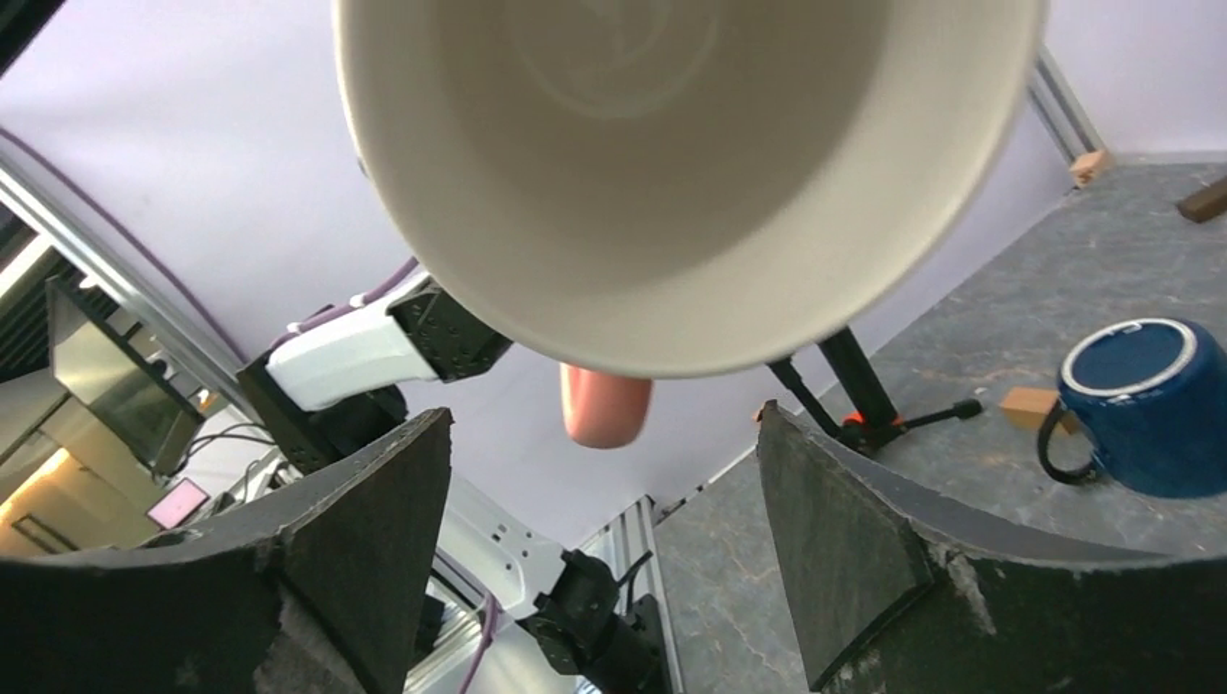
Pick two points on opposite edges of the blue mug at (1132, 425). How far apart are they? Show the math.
Real size ~ 11.1 cm
Edges: (1132, 320), (1132, 489)
Size in the image = 489 - 320 = 169 px
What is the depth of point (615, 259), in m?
0.11
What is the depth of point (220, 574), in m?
0.06
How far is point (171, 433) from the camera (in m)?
0.72
